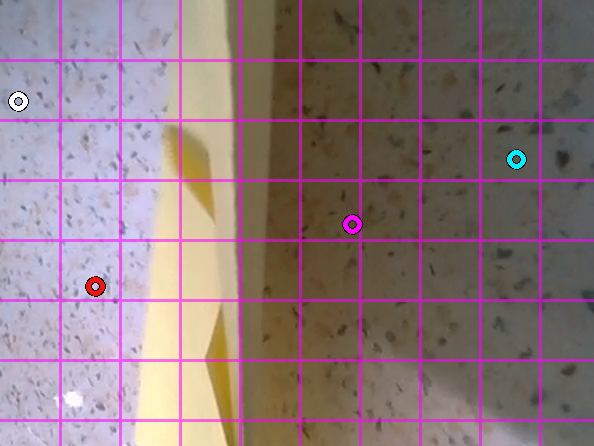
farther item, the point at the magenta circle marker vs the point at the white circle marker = point at the white circle marker
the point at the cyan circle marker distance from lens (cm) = 9.8
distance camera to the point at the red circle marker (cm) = 17.1
